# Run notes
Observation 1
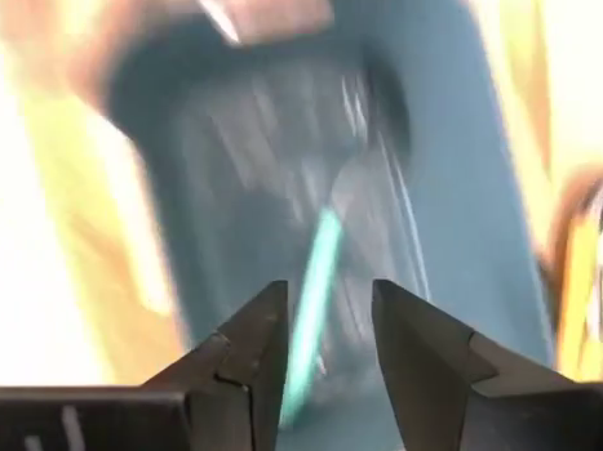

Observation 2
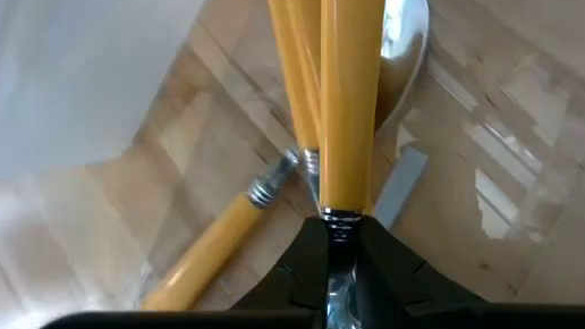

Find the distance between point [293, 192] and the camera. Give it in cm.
around 15.9 centimetres
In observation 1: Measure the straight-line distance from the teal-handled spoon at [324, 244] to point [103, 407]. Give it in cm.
around 19.6 centimetres
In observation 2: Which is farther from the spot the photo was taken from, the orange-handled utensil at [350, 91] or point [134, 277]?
point [134, 277]
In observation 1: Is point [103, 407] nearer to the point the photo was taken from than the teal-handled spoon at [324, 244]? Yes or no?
yes
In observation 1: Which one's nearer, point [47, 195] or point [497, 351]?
point [497, 351]
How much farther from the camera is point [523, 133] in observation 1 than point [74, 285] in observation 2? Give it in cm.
3.5 centimetres
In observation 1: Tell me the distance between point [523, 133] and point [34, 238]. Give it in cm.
around 27.3 centimetres
